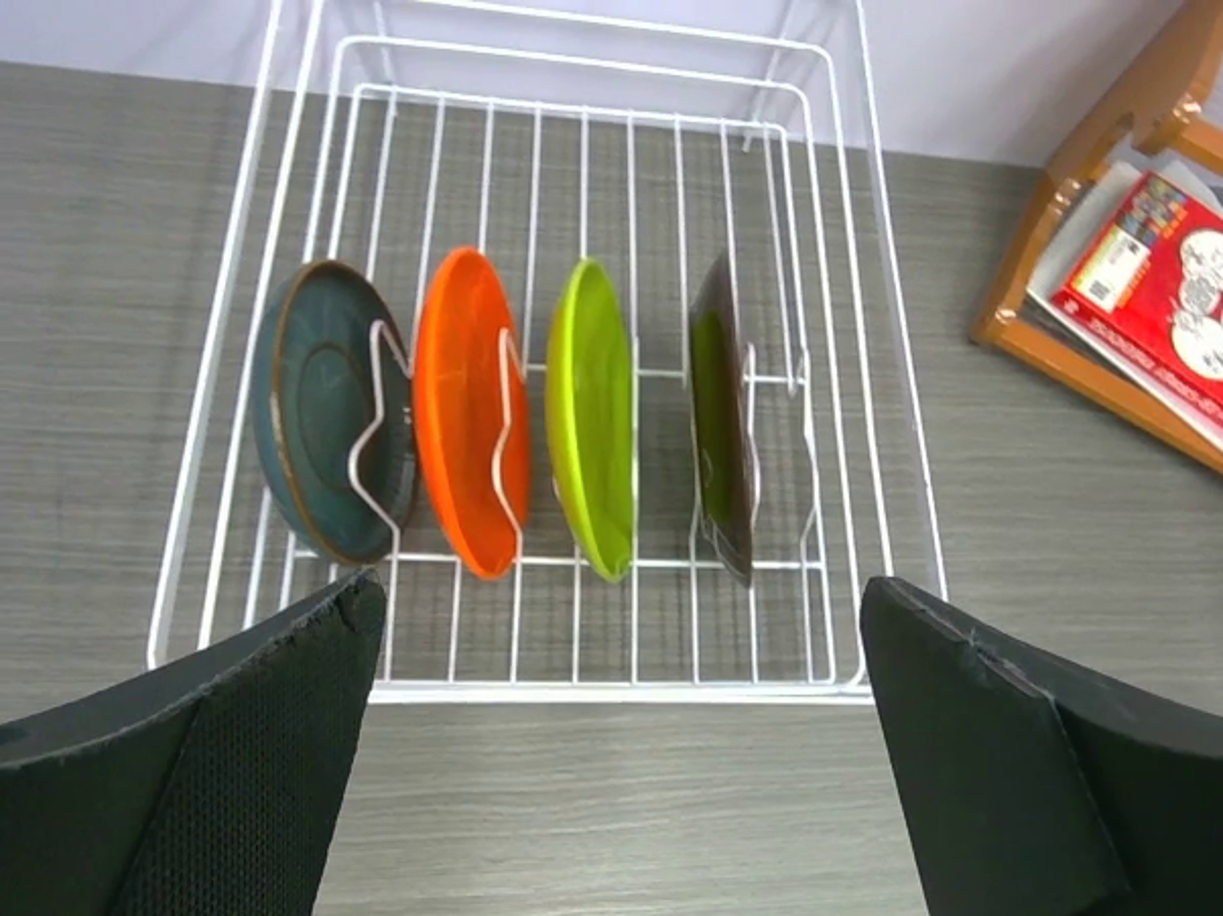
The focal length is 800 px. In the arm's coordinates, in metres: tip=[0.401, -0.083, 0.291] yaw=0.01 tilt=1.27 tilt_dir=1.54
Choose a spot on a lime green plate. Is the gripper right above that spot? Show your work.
Lime green plate: at (590, 360)
Spot straight below the gripper: (558, 732)
Error right in the image: about 0.002 m
Error up in the image: about 0.141 m
Image right, in the arm's axes = (cos(yaw), sin(yaw)) = (cos(0.01), sin(0.01)) = (1.000, 0.010)
Image up, in the arm's axes = (-sin(yaw), cos(yaw)) = (-0.010, 1.000)
Move = error right * image right + error up * image up = 0.002 * (1.000, 0.010) + 0.141 * (-0.010, 1.000) = (0.001, 0.141) m
Goal = tip + move = (0.401, -0.083) + (0.001, 0.141) = (0.402, 0.058) m
Length of the move = sqrt(0.001^2 + 0.141^2) = 0.141 m
Lined up (within 0.02 m)? 0.141 >= 0.02, so no
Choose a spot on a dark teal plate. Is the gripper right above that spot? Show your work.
Dark teal plate: at (313, 384)
Spot straight below the gripper: (558, 732)
Error right in the image: about -0.114 m
Error up in the image: about 0.131 m
Image right, in the arm's axes = (cos(yaw), sin(yaw)) = (cos(0.01), sin(0.01)) = (1.000, 0.010)
Image up, in the arm's axes = (-sin(yaw), cos(yaw)) = (-0.010, 1.000)
Move = error right * image right + error up * image up = -0.114 * (1.000, 0.010) + 0.131 * (-0.010, 1.000) = (-0.115, 0.130) m
Goal = tip + move = (0.401, -0.083) + (-0.115, 0.130) = (0.286, 0.047) m
Length of the move = sqrt((-0.115)^2 + 0.130^2) = 0.174 m
Lined up (within 0.02 m)? 0.174 >= 0.02, so no
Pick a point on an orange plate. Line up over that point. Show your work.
Orange plate: at (464, 350)
Spot straight below the gripper: (558, 732)
Error right in the image: about -0.052 m
Error up in the image: about 0.151 m
Image right, in the arm's axes = (cos(yaw), sin(yaw)) = (cos(0.01), sin(0.01)) = (1.000, 0.010)
Image up, in the arm's axes = (-sin(yaw), cos(yaw)) = (-0.010, 1.000)
Move = error right * image right + error up * image up = -0.052 * (1.000, 0.010) + 0.151 * (-0.010, 1.000) = (-0.054, 0.150) m
Goal = tip + move = (0.401, -0.083) + (-0.054, 0.150) = (0.347, 0.067) m
Length of the move = sqrt((-0.054)^2 + 0.150^2) = 0.159 m
Lined up before the move (within 0.02 m)? 0.159 >= 0.02, so no
